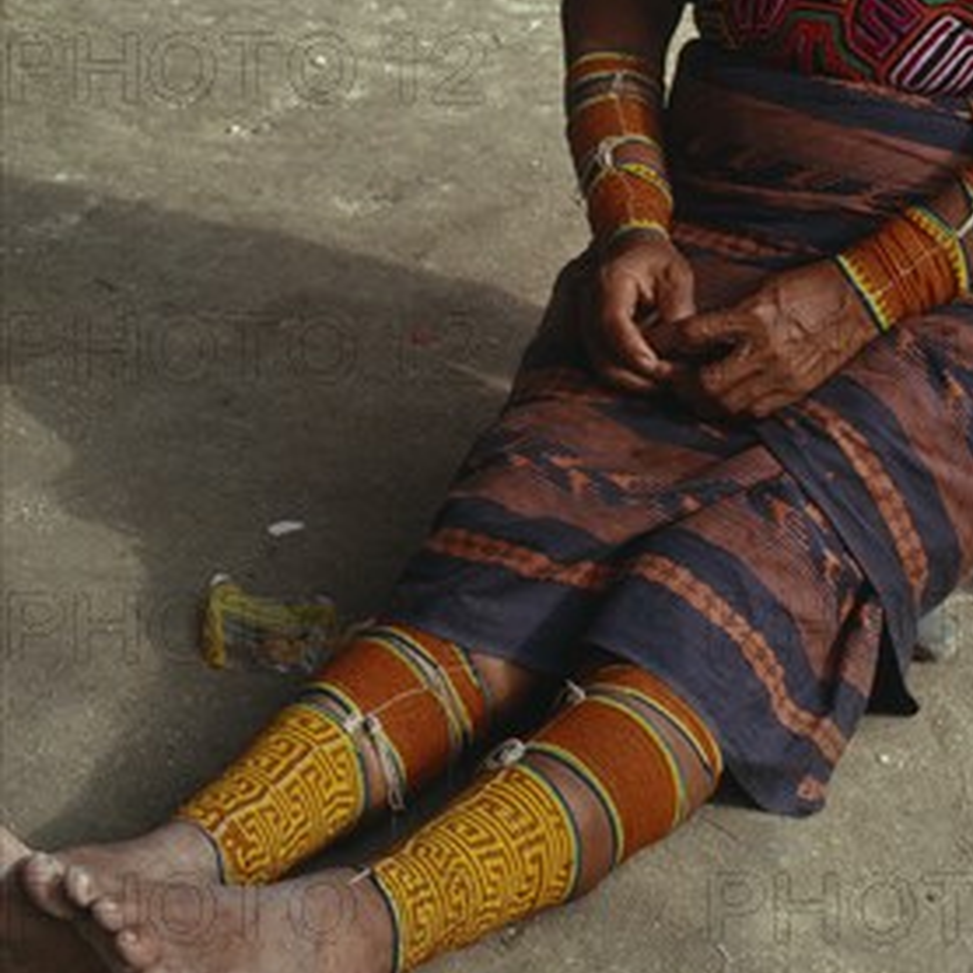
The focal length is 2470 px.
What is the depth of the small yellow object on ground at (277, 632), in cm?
291.8
